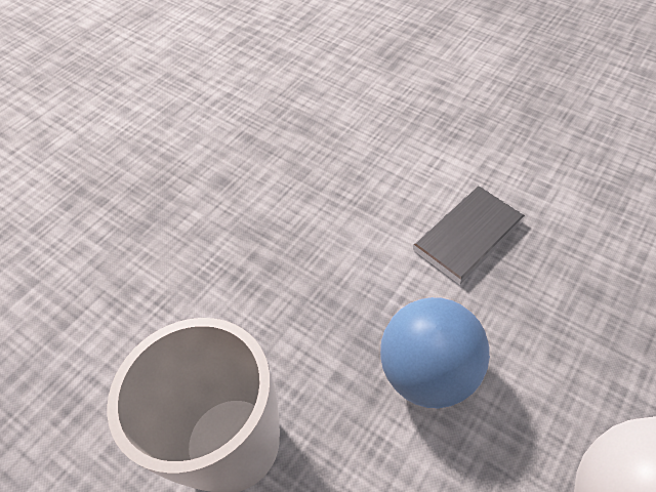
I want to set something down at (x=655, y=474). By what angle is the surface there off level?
23°
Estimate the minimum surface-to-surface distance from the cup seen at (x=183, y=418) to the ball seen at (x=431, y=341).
42 mm
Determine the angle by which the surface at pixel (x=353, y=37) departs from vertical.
90°
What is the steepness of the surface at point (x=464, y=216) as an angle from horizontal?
0°
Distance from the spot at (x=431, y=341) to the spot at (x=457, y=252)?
74 mm
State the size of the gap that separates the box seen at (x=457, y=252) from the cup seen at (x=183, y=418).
98 mm
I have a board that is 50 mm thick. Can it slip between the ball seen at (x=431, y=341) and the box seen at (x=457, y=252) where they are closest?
no
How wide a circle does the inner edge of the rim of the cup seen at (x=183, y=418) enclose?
43 mm
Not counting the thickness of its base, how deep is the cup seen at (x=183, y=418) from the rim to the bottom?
56 mm
